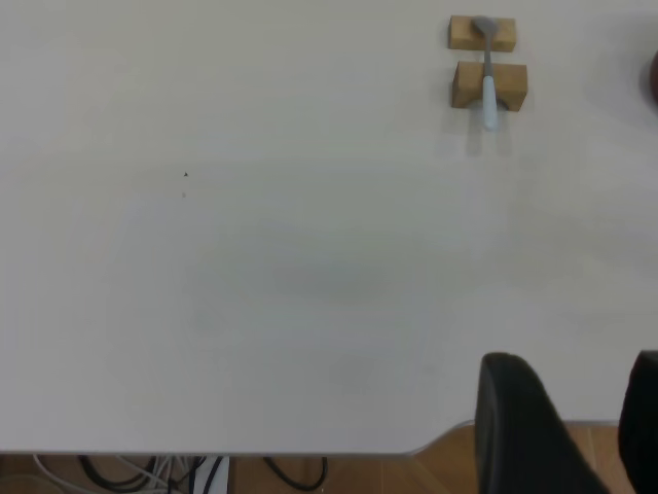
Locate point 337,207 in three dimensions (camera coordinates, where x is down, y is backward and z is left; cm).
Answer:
(-4.0, -53.2, -0.1)

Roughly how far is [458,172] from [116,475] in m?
1.019

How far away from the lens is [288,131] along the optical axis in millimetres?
566

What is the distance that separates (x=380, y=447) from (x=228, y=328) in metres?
0.145

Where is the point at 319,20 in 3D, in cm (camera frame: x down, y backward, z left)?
(-23.0, -62.2, 1.7)

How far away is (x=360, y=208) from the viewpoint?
0.532 metres

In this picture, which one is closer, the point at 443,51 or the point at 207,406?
the point at 207,406

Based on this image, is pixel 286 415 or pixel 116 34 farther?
pixel 116 34

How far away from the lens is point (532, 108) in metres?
0.576

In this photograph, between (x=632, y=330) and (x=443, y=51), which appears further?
(x=443, y=51)

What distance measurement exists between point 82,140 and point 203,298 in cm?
19.2

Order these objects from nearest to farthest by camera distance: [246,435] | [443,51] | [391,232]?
[246,435], [391,232], [443,51]

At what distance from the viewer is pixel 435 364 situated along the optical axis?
1.558 feet

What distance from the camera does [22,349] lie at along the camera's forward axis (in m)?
0.481

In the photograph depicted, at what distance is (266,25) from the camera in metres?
0.619

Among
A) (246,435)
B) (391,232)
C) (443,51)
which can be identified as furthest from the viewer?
(443,51)

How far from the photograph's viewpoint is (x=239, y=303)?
49.6 centimetres

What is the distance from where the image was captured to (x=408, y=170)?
548 mm

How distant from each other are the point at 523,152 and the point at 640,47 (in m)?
0.172

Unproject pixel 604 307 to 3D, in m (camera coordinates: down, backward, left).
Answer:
(0.041, -0.494, -0.208)

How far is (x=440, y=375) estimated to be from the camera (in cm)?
47.2

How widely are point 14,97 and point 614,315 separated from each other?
0.551 metres

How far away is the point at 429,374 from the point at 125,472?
0.979 m
